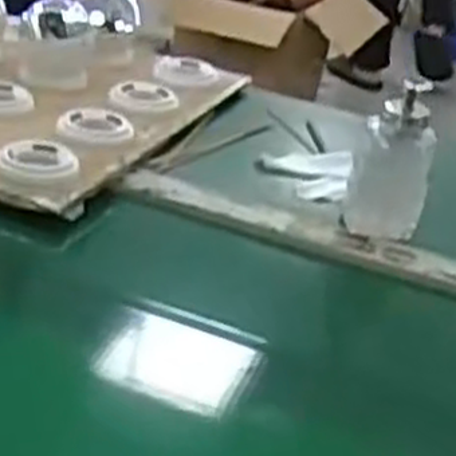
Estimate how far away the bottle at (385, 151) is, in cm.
86.2
